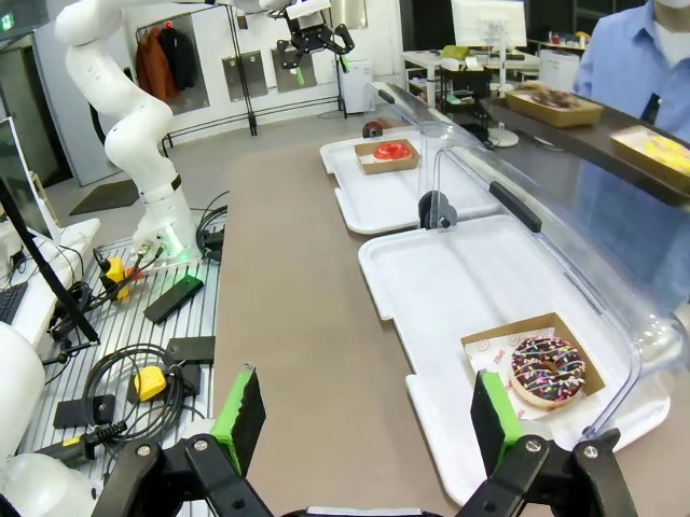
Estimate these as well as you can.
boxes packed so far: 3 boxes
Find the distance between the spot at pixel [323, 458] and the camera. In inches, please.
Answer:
15.4
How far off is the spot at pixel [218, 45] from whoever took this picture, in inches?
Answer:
144.5
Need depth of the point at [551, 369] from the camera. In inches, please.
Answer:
15.4
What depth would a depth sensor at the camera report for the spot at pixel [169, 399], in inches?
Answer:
24.3
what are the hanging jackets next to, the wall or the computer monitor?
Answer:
the wall
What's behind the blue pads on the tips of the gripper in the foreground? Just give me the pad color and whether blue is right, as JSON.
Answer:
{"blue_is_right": false, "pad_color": "green and black"}
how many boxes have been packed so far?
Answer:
3 boxes
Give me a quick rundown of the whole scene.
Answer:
A lab workspace with a long brown table holding white trays with boxed donuts, partly under a clear curved cover. A white robot arm stands on the left near cables and a metal base, and a person in a light blue shirt is on the right. Desks and a monitor are in the background.
